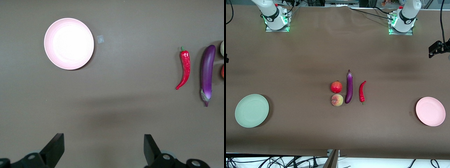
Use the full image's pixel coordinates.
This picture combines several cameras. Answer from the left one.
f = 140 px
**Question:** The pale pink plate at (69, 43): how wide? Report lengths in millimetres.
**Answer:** 197

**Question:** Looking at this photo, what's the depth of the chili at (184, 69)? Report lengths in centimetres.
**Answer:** 54.8

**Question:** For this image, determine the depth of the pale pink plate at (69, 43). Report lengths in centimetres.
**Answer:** 54.5

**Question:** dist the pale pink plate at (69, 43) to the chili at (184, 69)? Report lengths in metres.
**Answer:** 0.479

